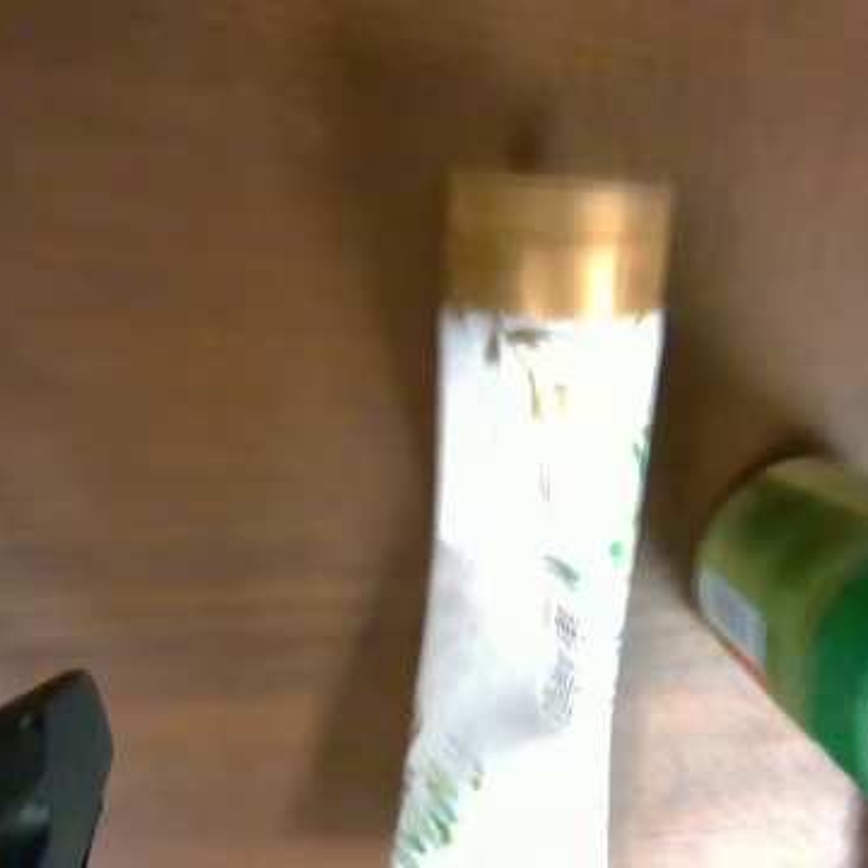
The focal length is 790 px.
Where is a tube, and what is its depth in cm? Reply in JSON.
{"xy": [558, 239], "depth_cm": 15.9}
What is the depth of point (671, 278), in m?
0.21
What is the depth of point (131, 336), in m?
0.19
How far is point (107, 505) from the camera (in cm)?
20.1
